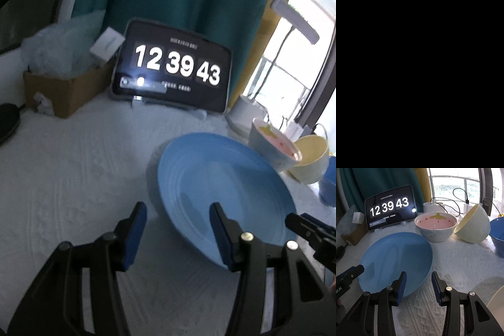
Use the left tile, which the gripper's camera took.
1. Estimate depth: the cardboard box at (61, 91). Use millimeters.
about 168 millimeters
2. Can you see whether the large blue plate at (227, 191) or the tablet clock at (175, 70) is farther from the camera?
the tablet clock
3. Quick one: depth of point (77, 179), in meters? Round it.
about 0.15 meters
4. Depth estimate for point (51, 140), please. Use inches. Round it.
about 7 inches
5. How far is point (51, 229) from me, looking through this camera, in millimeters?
about 102 millimeters
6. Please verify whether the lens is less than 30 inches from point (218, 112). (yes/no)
yes
